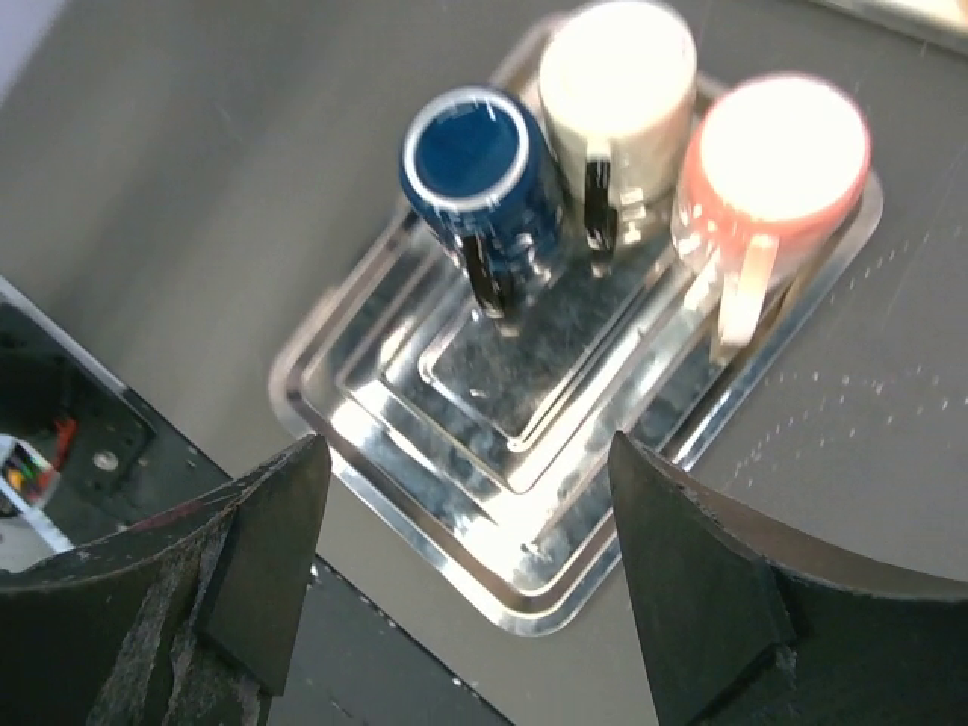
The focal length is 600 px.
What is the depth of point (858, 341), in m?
0.339
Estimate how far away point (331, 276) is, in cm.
42.9
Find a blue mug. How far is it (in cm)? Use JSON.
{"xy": [478, 174], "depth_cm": 32.1}
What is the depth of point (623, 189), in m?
0.357
